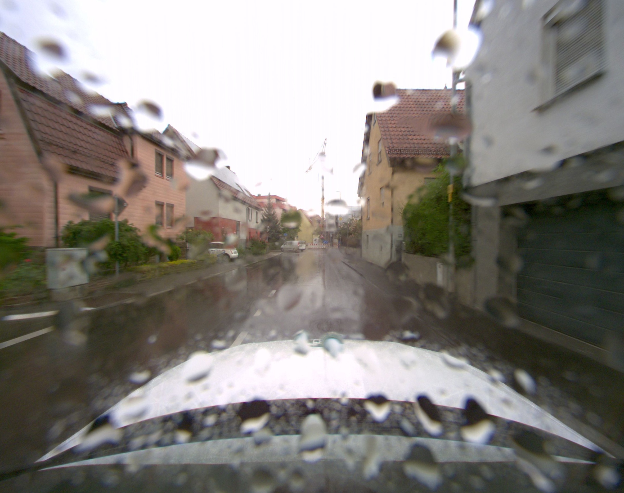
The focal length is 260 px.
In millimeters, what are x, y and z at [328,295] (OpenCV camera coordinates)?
(484, 1377, 7430)

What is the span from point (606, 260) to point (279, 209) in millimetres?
62015

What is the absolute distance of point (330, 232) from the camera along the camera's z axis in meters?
50.3

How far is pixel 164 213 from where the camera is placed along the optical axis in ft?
48.8

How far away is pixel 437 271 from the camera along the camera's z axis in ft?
22.5

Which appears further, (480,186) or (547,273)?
(480,186)

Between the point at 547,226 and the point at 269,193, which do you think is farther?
the point at 269,193

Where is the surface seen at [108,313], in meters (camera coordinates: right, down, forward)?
(-6.55, 2.13, 8.40)

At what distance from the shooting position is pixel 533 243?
4.42 m

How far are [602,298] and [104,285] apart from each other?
11510 millimetres

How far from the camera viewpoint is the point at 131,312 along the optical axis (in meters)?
9.06

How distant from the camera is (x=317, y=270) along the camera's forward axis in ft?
168

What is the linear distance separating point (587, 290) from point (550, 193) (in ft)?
4.71

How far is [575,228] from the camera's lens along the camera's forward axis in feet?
12.1

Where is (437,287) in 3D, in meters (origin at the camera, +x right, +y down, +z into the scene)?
(3.37, 1.10, 6.86)

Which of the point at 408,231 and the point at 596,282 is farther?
the point at 408,231

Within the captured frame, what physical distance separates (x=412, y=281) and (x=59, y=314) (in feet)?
31.2

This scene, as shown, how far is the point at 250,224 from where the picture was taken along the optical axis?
33405 mm

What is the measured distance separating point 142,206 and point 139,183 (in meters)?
1.15

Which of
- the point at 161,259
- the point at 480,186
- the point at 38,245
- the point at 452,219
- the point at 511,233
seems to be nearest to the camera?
the point at 511,233

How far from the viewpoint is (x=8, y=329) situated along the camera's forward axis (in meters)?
5.86

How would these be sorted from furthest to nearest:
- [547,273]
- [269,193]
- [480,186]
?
[269,193]
[480,186]
[547,273]

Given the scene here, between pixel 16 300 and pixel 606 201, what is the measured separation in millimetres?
10995
